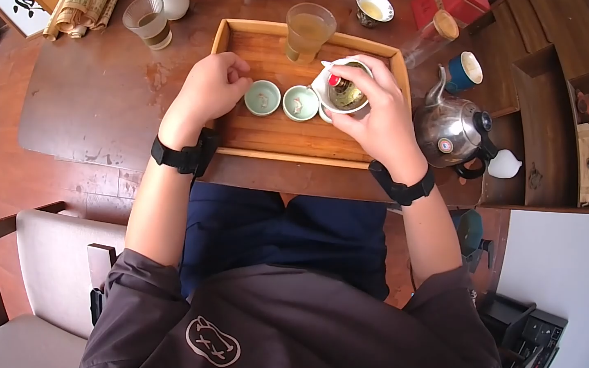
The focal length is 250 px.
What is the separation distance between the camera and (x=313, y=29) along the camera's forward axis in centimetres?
33.0

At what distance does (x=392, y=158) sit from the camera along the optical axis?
0.293 metres

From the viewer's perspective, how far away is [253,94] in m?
0.393

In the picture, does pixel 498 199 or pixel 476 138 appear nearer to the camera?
pixel 476 138

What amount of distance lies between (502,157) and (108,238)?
224.4cm

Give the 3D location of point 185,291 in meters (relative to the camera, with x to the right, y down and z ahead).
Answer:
(-0.217, 0.225, 0.447)

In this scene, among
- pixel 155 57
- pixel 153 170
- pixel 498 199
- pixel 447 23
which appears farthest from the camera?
pixel 498 199

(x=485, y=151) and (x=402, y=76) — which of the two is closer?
(x=485, y=151)

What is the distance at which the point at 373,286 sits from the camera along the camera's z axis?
1.673ft

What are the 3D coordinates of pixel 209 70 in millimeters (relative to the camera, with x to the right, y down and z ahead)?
(-105, -142, 279)

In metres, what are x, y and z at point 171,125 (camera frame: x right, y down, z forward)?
(-0.145, -0.069, 0.267)

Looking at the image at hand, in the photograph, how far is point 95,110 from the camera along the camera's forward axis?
1.174 feet

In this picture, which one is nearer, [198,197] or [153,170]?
[153,170]

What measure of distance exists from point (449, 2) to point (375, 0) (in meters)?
0.174

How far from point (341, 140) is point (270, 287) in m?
0.280

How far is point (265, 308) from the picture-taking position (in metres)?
0.330

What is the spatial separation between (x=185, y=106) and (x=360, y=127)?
0.216 meters

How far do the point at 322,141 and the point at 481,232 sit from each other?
1171 mm

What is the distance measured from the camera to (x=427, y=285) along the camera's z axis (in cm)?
33.8

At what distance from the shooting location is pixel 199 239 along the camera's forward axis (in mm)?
455

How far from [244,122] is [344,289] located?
31.5cm

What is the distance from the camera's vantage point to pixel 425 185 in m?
0.286

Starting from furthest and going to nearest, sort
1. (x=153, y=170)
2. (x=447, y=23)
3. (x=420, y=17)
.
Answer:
(x=420, y=17), (x=447, y=23), (x=153, y=170)
